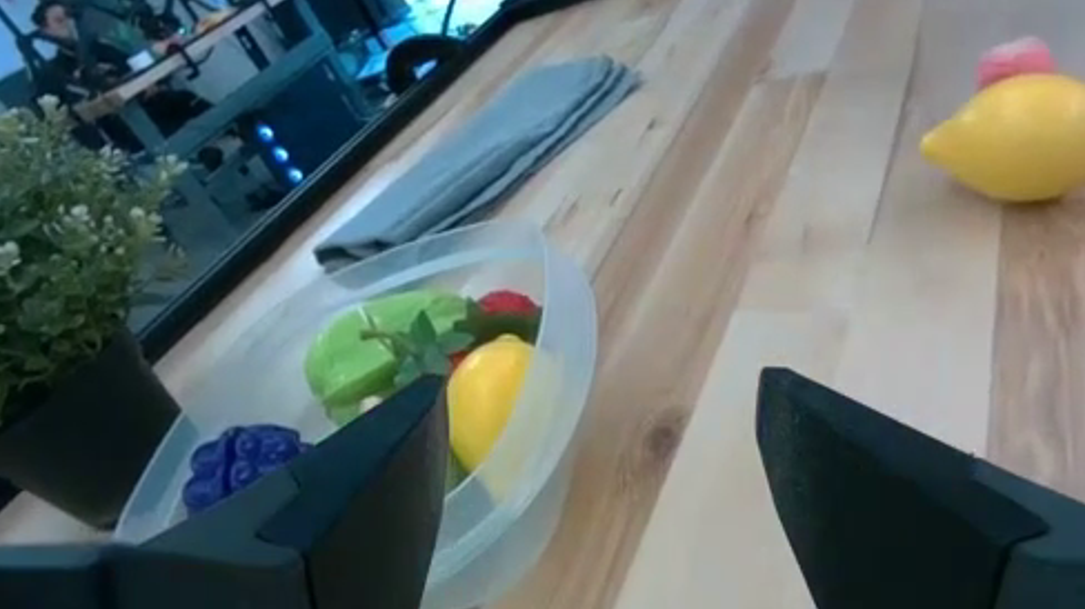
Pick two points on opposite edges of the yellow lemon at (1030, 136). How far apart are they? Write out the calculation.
Real span ≈ 4.5 cm
Edges: (989, 86), (1072, 187)
Span in pixels = sqrt((1072 - 989)^2 + (187 - 86)^2) = 131 px
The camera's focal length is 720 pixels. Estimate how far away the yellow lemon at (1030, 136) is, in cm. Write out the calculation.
Distance from the camera = focal length * real span / span in pixels = 720 * 4.5 / 131 = 24.7 cm
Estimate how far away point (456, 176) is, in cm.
48.1
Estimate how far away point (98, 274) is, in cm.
29.8
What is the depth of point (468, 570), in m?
0.201
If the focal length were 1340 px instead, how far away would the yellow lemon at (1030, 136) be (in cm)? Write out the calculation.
Distance from the camera = focal length * real span / span in pixels = 1340 * 4.5 / 131 = 46.0 cm
